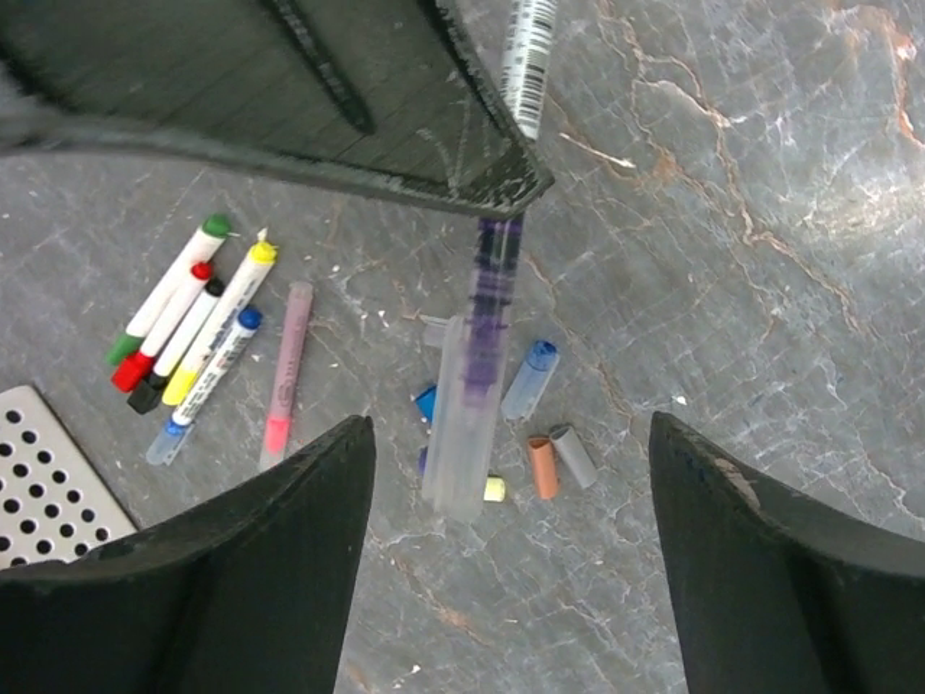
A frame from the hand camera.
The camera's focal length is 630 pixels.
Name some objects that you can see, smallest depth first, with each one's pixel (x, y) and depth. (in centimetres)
blue marker: [539, 365]; 29.2 cm
gray marker cap: [564, 438]; 30.3 cm
brown marker cap: [541, 450]; 30.9 cm
yellow marker: [257, 262]; 31.1 cm
green marker: [207, 239]; 31.1 cm
pink pen: [298, 304]; 31.2 cm
red marker: [138, 365]; 35.1 cm
blue marker: [172, 435]; 37.2 cm
blue marker cap: [165, 447]; 37.7 cm

